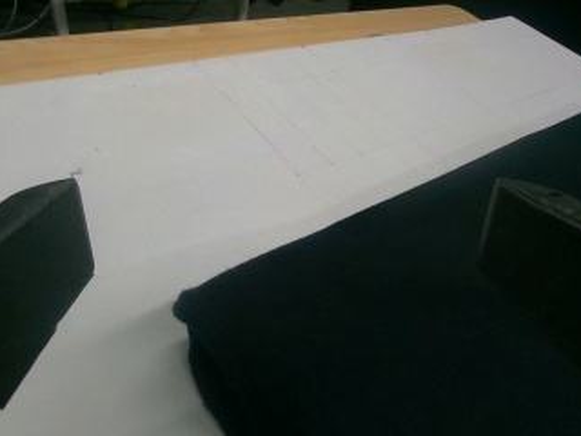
<question>What's the range from the camera to point [149, 233]? Reply in plain English.</question>
<answer>20.7 centimetres.</answer>
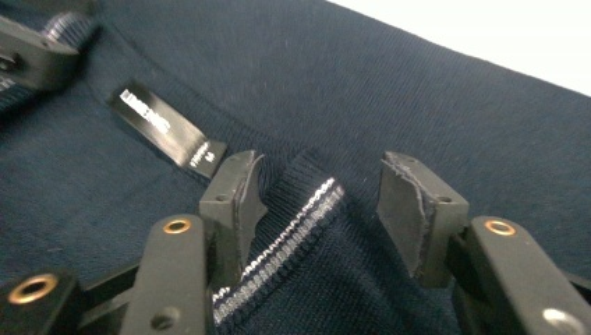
<question>What's the range from the camera to point [16, 176]? Reply in plain English.</question>
<answer>13.0 centimetres.</answer>
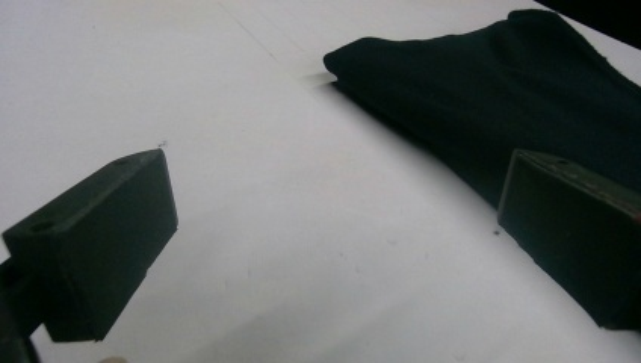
<question>What's the range from the camera to point [186, 277]? Reply in plain English.</question>
<answer>13.0 centimetres.</answer>
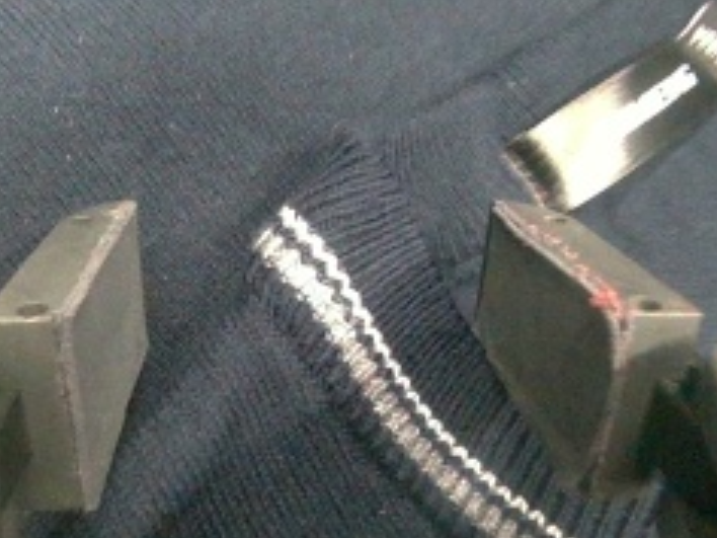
<question>What's the range from the camera to point [208, 247]? Reply in plain English.</question>
<answer>11.4 centimetres.</answer>
